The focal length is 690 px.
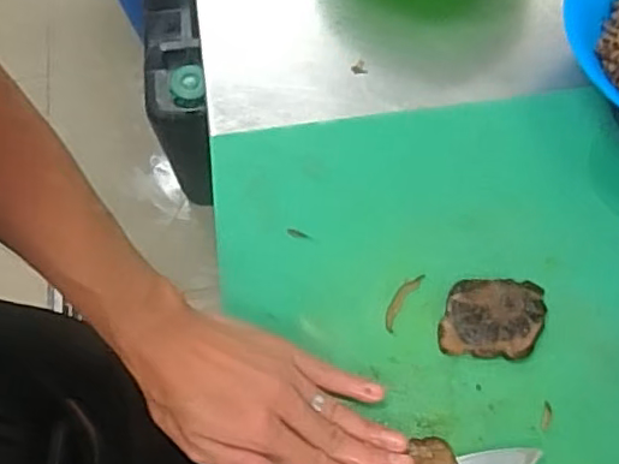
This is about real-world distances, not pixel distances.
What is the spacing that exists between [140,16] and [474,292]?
99.4 cm

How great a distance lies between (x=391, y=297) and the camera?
0.48m

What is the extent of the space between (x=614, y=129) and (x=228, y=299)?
317 millimetres

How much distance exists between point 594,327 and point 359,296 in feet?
0.52

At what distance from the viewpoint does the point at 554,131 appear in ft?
1.73

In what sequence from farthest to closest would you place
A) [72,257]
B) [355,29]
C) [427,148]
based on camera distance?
1. [355,29]
2. [427,148]
3. [72,257]

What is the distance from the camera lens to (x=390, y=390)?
461mm

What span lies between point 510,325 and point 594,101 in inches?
7.64

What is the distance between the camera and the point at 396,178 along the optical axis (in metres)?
0.52

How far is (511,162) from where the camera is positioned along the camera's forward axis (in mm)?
516

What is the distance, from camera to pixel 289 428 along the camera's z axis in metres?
0.42

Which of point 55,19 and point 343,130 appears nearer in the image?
point 343,130

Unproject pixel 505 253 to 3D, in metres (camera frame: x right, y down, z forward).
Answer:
(0.138, 0.015, 0.488)

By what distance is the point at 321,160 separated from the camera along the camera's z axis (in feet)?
1.74

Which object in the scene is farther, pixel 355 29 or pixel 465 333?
pixel 355 29

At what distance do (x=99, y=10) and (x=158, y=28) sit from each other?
0.53 m

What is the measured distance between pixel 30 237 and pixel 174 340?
0.11 meters

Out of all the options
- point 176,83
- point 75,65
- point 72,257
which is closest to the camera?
point 72,257

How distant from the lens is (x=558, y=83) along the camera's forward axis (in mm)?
548

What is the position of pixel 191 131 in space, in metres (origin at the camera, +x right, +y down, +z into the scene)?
(-0.209, -0.178, 1.220)

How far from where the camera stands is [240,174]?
0.53 m

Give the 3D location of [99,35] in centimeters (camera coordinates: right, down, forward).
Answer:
(-51.3, -47.9, 166.7)

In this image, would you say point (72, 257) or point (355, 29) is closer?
point (72, 257)
